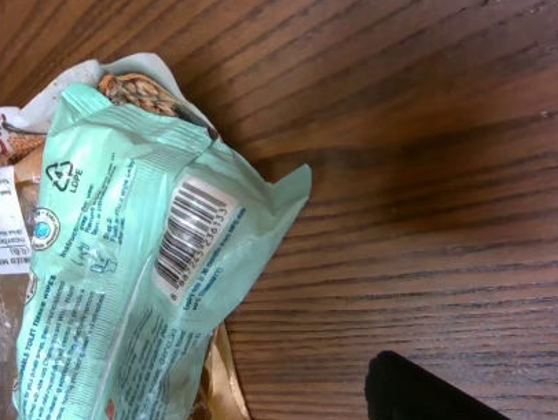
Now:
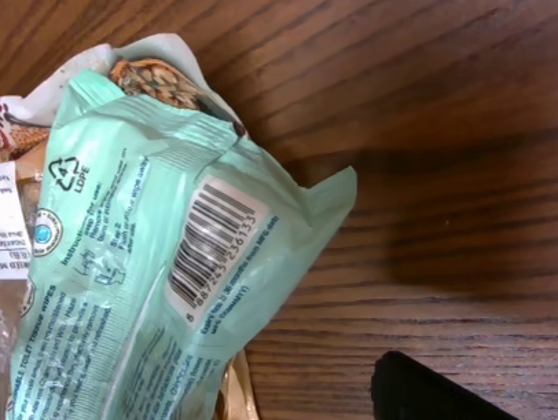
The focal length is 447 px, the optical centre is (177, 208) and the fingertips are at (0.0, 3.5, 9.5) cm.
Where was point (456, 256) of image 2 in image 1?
[403, 238]
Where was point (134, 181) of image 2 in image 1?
[122, 181]
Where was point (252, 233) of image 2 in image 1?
[224, 223]
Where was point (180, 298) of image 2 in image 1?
[165, 281]
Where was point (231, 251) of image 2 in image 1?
[207, 239]
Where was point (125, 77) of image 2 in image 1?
[112, 89]
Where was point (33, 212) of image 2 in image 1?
[32, 211]
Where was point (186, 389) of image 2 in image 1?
[172, 358]
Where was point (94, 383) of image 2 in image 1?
[91, 361]
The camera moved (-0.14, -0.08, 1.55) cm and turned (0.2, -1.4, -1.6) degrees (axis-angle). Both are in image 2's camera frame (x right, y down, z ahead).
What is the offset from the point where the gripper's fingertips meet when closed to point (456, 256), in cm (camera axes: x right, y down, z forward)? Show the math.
Same point in image 1: (403, 238)
Lens distortion: small
Corrected for the turn = (403, 238) rotated by (-0.2, 1.4, 1.6) degrees = (416, 246)
Disparity in x = 416 − 456 = -40 px
Pixels from centre = 416 − 177 = 239 px
Depth = (focal length × move right − pixels from centre × move ahead) / disparity = (447 × (-0.14) − 239 × 1.55) / (-40) = (-62.58 − 370.45) / (-40) = -433.03 / (-40) = 10.8 cm
Right of the camera = (x − centre x) × depth / focal length = (456 − 177) × 10.8 / 447 = 6.7 cm
Down from the camera = (y − centre y) × depth / focal length = (256 − 208) × 10.8 / 447 = 1.2 cm
Offset = (right, down, depth) − fingertips = (6.7, 1.2, 10.8) − (0.0, 3.5, 9.5) = (6.7, -2.3, 1.3) cm
Between the fingers? no
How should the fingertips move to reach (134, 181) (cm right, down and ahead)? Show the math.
Same point in image 1: (122, 181)
Lens distortion: small
Corrected for the turn = (122, 181) rotated by (-0.2, 1.4, 1.6) degrees = (134, 181)
Disparity in x = 134 − 134 = 0 px, too small to triangulate
Estimated depth ≈ 10.6 cm
Right of the camera = (x − centre x) × depth / focal length = (134 − 177) × 10.6 / 447 = -1.0 cm
Down from the camera = (y − centre y) × depth / focal length = (181 − 208) × 10.6 / 447 = -0.6 cm
Offset = (right, down, depth) − fingertips = (-1.0, -0.6, 10.6) − (0.0, 3.5, 9.5) = (-1.0, -4.1, 1.1) cm
Between the fingers? no
